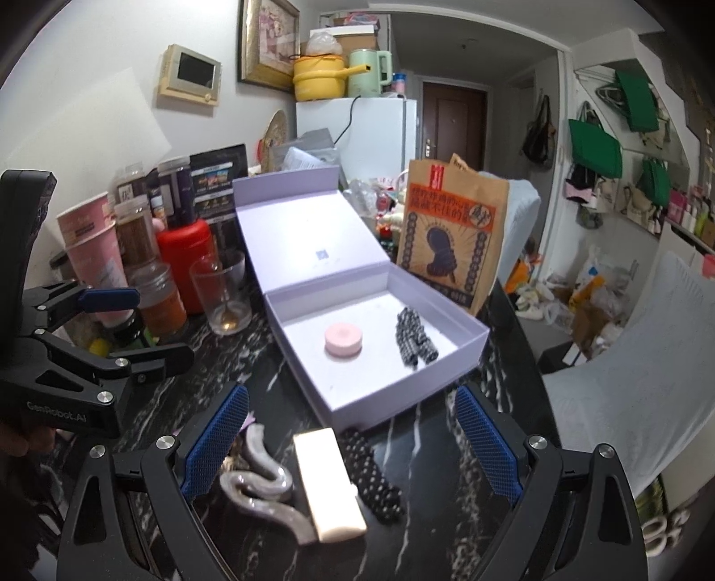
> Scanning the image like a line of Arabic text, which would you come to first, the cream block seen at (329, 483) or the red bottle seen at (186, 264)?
the cream block
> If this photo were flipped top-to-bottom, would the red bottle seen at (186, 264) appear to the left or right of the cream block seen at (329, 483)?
left
